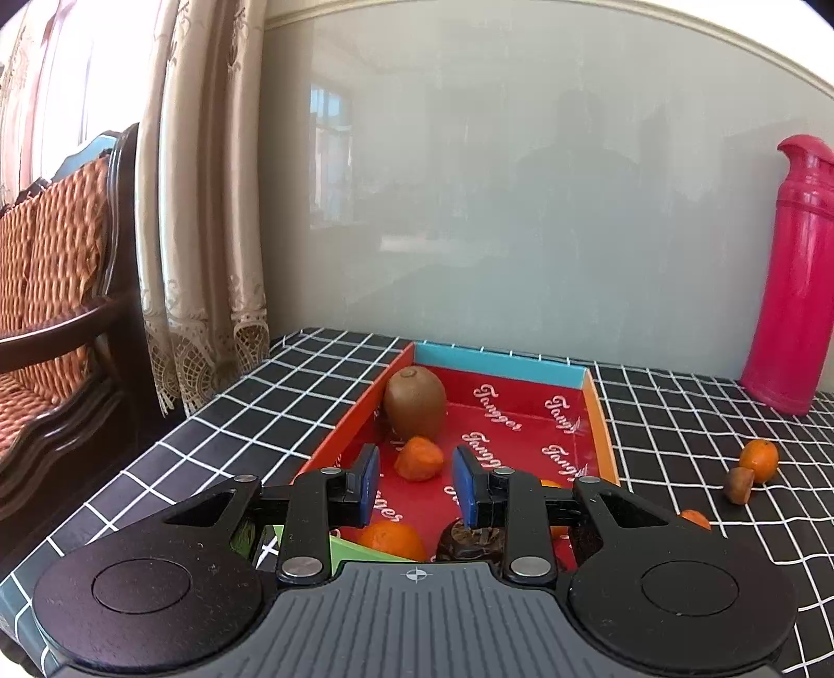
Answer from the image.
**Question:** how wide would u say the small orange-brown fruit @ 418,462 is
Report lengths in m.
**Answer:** 0.030 m

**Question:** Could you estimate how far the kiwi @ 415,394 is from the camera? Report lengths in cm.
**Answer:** 28.3 cm

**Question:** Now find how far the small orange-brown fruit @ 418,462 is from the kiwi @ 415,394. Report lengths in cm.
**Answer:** 4.9 cm

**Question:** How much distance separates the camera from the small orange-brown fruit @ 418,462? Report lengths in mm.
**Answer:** 264 mm

